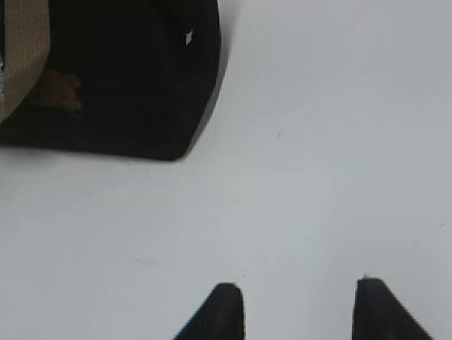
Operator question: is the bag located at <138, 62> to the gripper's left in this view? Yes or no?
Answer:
Yes
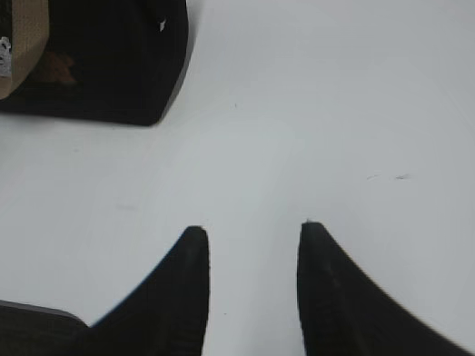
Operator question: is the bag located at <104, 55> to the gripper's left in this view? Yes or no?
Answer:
Yes
